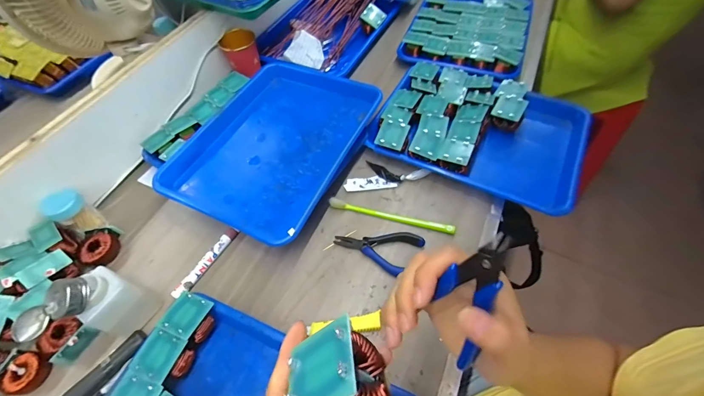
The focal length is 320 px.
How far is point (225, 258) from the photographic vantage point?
0.461 metres

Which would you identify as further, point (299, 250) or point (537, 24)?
point (537, 24)

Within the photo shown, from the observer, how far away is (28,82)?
2.184 feet

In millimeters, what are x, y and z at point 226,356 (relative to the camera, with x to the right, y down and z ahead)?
(-153, 193, 385)

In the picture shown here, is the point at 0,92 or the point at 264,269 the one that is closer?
the point at 264,269

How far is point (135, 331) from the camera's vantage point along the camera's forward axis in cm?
39.5

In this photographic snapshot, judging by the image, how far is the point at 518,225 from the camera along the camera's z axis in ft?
2.225

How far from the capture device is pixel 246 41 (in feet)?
2.099

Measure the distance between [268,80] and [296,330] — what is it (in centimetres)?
52.5

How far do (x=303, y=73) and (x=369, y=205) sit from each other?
0.306 metres

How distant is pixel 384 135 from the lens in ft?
1.685

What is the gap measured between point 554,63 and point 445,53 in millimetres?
676

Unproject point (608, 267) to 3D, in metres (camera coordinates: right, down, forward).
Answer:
(1.018, 0.278, 1.259)

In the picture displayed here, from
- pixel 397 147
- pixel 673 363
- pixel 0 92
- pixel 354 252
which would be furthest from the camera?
pixel 0 92

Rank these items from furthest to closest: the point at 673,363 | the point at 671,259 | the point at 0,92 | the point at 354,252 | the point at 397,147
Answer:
the point at 671,259, the point at 0,92, the point at 397,147, the point at 354,252, the point at 673,363

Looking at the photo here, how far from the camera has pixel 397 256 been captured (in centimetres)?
45.5

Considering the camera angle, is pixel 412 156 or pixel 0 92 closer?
pixel 412 156

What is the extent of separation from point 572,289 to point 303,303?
4.646 feet

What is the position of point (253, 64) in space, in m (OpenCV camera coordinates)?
(-0.206, -0.277, 0.660)

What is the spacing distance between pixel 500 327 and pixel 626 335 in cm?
165.9

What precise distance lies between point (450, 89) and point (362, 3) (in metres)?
0.367

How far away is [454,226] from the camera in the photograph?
18.02 inches

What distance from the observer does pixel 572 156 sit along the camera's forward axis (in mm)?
531
